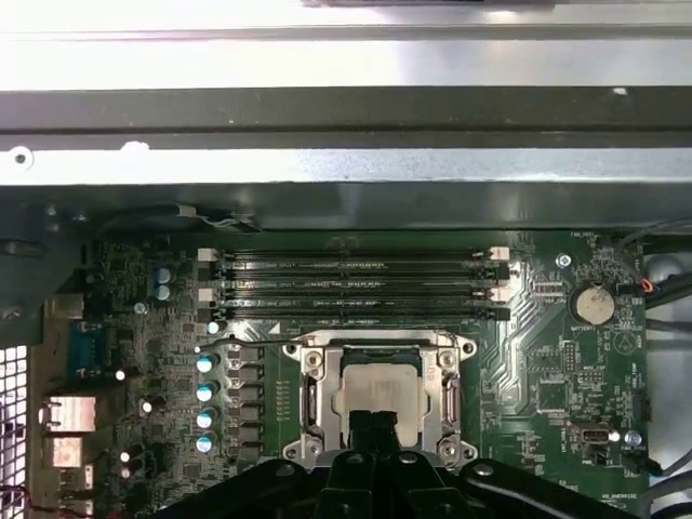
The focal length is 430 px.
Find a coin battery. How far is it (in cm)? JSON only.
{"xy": [594, 305], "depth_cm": 22.2}
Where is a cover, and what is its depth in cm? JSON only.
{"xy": [314, 400], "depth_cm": 22.3}
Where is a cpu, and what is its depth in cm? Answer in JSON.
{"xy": [382, 387], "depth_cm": 22.0}
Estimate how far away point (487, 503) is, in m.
0.101
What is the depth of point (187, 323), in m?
0.231
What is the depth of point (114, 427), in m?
0.229
